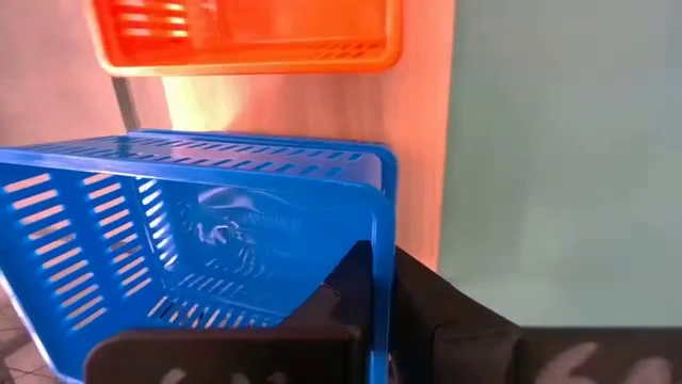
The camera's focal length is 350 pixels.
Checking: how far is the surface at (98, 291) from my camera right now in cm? 20
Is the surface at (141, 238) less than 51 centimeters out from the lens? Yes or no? yes
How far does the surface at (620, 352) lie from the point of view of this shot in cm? 4
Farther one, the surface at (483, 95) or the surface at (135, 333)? surface at (483, 95)
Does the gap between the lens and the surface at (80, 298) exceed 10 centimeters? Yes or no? yes
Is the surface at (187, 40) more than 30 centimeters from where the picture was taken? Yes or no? no
